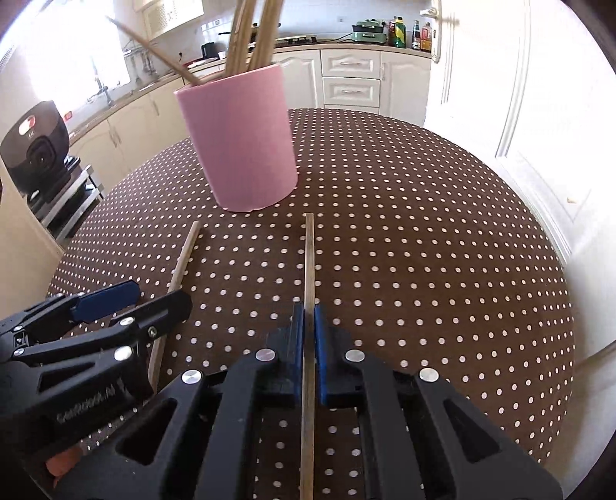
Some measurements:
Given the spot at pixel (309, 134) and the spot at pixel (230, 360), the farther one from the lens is the spot at pixel (309, 134).
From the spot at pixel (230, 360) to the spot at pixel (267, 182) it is 12.6 centimetres.
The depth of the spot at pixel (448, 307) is 11.8 centimetres.
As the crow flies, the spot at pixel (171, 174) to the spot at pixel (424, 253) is 28.2 centimetres.
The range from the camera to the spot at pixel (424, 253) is 14.5 centimetres.
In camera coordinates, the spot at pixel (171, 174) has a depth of 24.7 centimetres.
